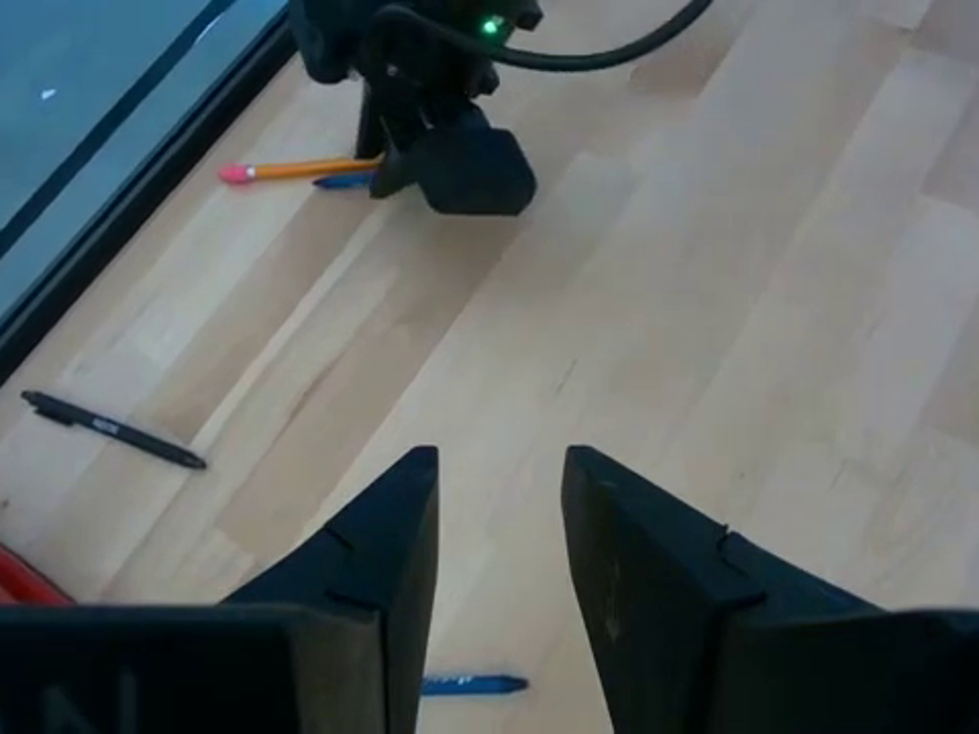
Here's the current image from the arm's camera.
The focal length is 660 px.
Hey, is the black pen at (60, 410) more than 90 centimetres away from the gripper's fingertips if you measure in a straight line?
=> No.
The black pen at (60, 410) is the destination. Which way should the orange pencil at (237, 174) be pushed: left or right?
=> Left.
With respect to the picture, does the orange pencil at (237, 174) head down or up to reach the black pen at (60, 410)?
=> Down.
